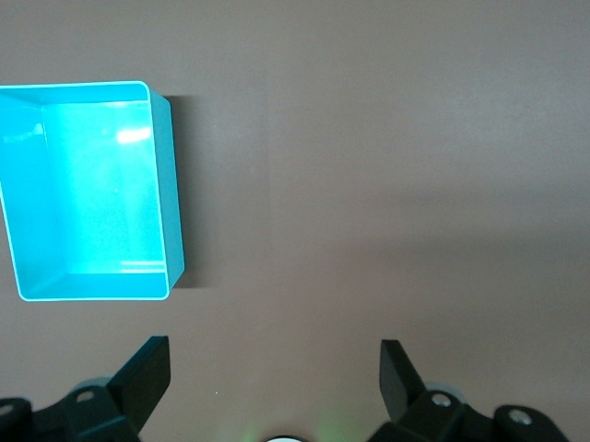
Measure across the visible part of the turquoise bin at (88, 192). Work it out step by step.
Real size: about 32.5 cm
Edges: (86, 83), (94, 300)
Size in the image = sqrt((94 - 86)^2 + (300 - 83)^2) = 217 px
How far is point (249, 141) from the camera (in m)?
0.596
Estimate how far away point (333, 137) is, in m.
0.590
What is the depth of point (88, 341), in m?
0.677
